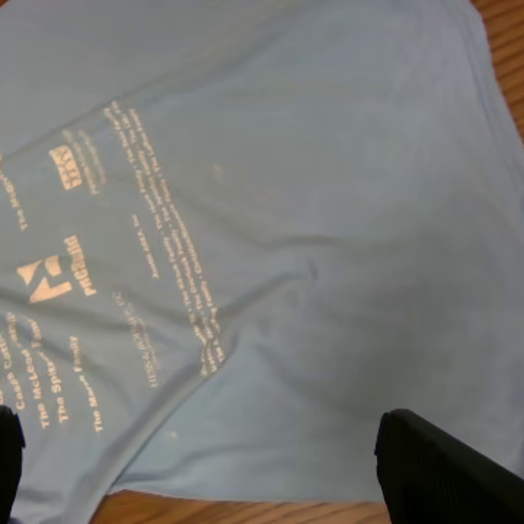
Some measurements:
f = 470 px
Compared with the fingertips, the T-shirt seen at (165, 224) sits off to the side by 3 centimetres left.
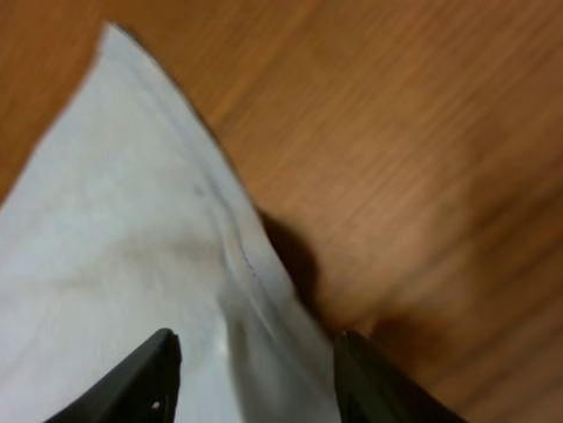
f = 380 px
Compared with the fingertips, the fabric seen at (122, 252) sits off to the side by 6 centimetres left.
